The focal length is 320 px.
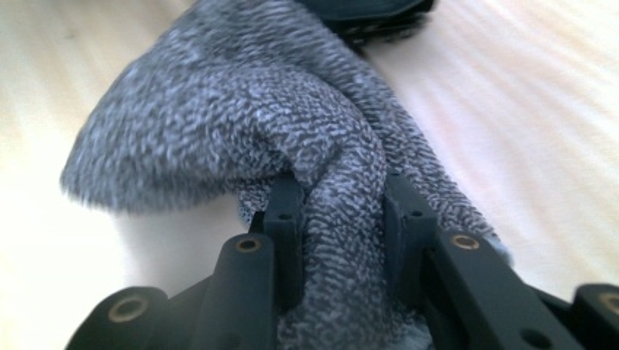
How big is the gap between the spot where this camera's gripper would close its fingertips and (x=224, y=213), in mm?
44

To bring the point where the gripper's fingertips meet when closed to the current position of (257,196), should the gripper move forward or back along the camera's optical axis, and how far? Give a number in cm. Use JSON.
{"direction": "back", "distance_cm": 1.8}

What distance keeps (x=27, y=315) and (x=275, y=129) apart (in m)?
0.128

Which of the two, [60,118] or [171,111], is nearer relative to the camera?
[171,111]

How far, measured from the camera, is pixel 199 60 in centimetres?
8.9

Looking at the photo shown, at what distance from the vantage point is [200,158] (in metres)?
0.084

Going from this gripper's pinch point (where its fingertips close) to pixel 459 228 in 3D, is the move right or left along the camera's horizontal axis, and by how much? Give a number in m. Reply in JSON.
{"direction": "right", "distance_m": 0.033}

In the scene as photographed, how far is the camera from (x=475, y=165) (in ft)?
0.386

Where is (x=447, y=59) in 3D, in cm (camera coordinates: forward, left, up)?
(13.1, -5.7, 4.8)

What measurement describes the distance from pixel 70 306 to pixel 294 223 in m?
0.111

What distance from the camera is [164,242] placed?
0.409ft

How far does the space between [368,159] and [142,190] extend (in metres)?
0.064

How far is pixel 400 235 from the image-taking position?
72 millimetres

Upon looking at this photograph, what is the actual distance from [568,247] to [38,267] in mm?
199

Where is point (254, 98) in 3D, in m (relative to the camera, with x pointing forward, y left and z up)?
(0.084, 0.014, 0.020)

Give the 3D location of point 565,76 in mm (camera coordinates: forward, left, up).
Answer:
(123, -100, 38)

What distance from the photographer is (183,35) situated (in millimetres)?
91

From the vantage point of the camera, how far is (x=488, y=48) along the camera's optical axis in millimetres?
130

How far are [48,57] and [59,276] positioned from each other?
11.0 cm

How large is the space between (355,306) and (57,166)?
0.474ft

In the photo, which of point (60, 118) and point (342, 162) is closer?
point (342, 162)

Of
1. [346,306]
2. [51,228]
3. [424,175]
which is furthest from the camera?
[51,228]

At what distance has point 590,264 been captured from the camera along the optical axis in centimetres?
10.4

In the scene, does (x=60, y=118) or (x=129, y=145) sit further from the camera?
(x=60, y=118)

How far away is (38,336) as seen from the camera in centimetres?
12.1

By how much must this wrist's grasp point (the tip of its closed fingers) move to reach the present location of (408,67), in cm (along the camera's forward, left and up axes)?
(2.0, -3.3, 5.1)

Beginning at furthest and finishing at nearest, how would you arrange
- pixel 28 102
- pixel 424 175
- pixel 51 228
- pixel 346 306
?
1. pixel 28 102
2. pixel 51 228
3. pixel 424 175
4. pixel 346 306
